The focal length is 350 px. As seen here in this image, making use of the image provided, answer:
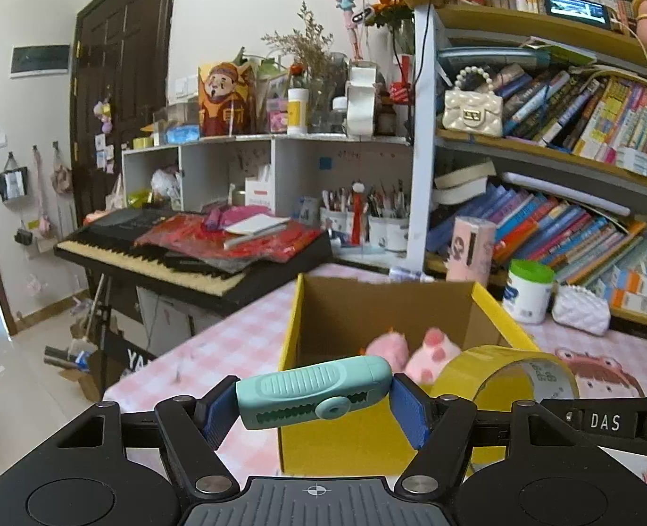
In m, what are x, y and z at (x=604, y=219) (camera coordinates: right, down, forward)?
(0.606, -0.112, 0.581)

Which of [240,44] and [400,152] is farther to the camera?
[240,44]

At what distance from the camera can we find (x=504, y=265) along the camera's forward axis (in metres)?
0.719

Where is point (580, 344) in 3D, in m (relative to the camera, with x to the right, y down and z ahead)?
(0.462, 0.133, 0.495)

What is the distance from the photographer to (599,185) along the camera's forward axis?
1.979 feet

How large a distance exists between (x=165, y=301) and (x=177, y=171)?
0.508m

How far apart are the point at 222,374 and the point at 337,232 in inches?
23.94

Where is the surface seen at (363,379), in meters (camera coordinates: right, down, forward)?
(0.015, 0.044, 0.130)

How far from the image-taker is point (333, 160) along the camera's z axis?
1.088 meters

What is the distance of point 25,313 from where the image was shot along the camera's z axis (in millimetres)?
1750

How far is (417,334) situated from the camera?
455 millimetres

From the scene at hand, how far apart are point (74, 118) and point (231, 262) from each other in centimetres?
214.5

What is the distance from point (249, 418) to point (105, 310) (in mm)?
1324

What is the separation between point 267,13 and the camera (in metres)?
1.010

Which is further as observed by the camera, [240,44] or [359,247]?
[240,44]

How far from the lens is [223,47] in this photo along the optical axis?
1140 mm

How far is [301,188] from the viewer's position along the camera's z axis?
103.0 centimetres

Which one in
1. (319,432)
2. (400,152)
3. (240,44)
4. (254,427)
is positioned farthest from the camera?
(240,44)

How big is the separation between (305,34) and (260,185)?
0.461 metres

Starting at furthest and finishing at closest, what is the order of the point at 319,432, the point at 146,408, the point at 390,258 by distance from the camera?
the point at 390,258 → the point at 146,408 → the point at 319,432

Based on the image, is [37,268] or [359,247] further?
[37,268]

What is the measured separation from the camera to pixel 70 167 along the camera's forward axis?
1921mm

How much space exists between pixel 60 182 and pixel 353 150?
2.048 meters
